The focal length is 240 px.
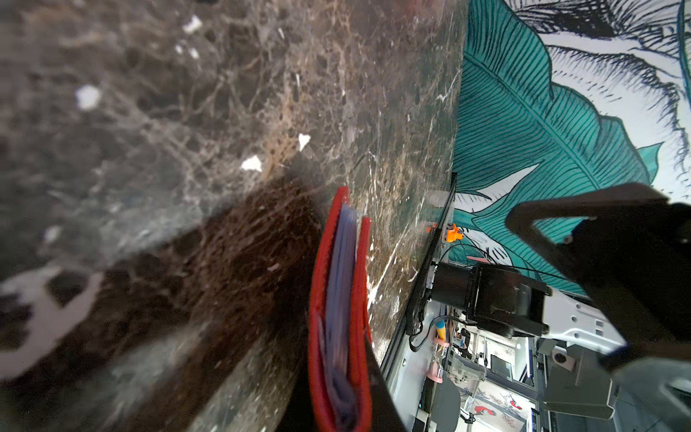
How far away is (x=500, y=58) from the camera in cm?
47.0

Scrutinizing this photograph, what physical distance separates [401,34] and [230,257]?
184mm

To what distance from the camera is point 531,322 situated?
0.31m

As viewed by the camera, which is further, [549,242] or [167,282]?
[549,242]

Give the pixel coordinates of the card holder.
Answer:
(338,299)

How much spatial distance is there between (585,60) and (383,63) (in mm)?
494

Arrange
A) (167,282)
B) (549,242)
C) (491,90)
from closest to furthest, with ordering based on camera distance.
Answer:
(167,282) → (549,242) → (491,90)

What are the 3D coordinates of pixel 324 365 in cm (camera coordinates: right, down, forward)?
(-0.4, 4.2, 6.9)

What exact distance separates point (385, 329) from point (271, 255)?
0.21m

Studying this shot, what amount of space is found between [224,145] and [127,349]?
0.180 feet

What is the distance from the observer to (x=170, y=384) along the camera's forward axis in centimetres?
7.0

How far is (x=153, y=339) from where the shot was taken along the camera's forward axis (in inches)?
2.53

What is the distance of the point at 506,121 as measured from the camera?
511 millimetres

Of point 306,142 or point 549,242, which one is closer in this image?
point 306,142

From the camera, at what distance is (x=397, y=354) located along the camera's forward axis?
1.067 ft

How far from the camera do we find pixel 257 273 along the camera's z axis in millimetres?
92

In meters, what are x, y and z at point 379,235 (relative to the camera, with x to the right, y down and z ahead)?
(0.035, 0.021, 0.203)

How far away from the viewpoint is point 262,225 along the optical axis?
91 mm
